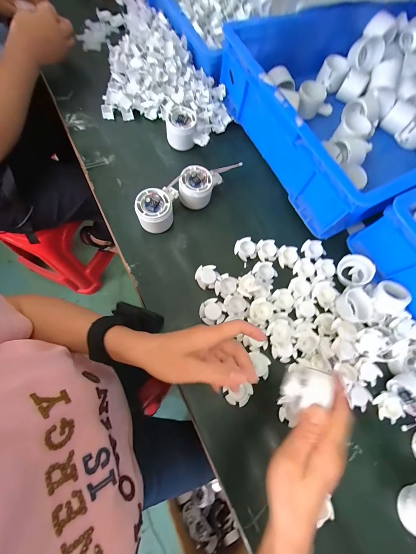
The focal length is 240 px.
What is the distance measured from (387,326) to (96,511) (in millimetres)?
449

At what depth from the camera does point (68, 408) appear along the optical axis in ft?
0.683

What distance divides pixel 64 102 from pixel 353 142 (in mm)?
578

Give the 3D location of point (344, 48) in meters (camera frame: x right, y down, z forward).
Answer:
(0.346, -0.580, 0.604)

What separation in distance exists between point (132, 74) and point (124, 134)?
0.399ft

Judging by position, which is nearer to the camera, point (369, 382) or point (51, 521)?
point (51, 521)

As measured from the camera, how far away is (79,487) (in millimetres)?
196

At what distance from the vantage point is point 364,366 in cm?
37.7

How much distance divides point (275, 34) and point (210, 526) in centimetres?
129.0

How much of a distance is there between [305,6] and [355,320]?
1.989 feet

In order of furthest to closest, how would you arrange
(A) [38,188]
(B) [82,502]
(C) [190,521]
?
1. (C) [190,521]
2. (A) [38,188]
3. (B) [82,502]

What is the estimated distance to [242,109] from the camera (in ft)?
1.599

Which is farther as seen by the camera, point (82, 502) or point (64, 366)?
point (64, 366)

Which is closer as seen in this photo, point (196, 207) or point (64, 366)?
point (64, 366)

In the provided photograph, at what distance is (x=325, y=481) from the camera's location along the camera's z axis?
0.674 ft

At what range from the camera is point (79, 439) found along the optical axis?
0.210 meters

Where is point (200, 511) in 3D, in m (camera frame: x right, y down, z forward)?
(-0.023, 0.752, 0.761)

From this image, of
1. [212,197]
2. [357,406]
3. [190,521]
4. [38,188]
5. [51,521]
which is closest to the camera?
[51,521]

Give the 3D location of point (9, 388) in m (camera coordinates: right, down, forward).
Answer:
(-0.156, 0.087, 0.187)

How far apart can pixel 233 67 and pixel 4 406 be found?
612 millimetres

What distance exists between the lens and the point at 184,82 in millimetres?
481

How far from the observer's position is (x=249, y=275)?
1.308 ft

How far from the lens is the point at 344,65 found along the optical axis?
54.3 centimetres
